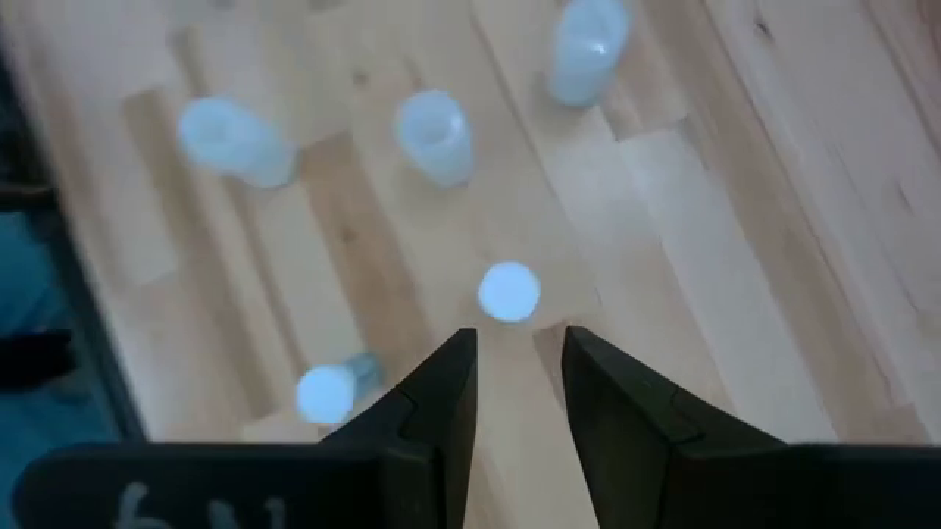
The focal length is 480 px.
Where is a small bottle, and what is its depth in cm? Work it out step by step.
Pixel: (233, 144)
Edges: (183, 116), (293, 171)
Apparent size = sqrt((293 - 183)**2 + (171 - 116)**2) = 123 px
Real size ~ 6.3 cm
Distance from the camera = focal length * real size / apparent size = 480 * 6.3 / 123 = 24.6 cm
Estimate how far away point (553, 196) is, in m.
0.273
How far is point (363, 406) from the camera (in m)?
0.275
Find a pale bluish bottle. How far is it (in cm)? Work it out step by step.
Pixel: (593, 30)
Edges: (553, 45), (619, 57)
Apparent size = sqrt((619 - 553)**2 + (57 - 45)**2) = 67 px
Real size ~ 3.1 cm
Distance from the camera = focal length * real size / apparent size = 480 * 3.1 / 67 = 22.2 cm
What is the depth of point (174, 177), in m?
0.289
